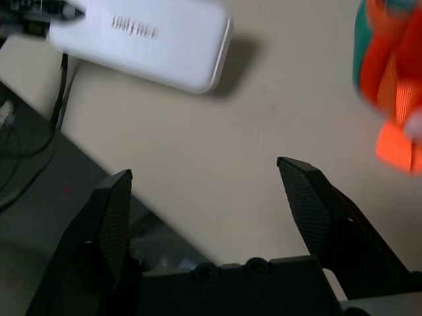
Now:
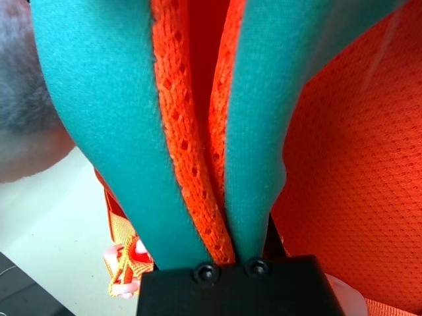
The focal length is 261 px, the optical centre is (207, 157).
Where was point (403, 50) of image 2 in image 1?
out of view
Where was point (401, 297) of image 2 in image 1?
out of view
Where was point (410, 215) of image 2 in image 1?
out of view
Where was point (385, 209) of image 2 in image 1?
out of view
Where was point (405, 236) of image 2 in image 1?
out of view
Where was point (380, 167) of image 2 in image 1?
out of view
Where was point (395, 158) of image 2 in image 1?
out of view
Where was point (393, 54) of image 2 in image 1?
out of view
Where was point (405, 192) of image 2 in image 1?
out of view
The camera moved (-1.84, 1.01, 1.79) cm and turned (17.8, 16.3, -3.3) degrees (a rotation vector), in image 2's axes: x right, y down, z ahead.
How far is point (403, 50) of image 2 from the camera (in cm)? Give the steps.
Same point in image 1: out of view, so can't triangulate
Depth ~ 12.2 cm
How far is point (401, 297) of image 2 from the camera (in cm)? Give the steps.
Same point in image 1: out of view, so can't triangulate
Depth ~ 14.8 cm
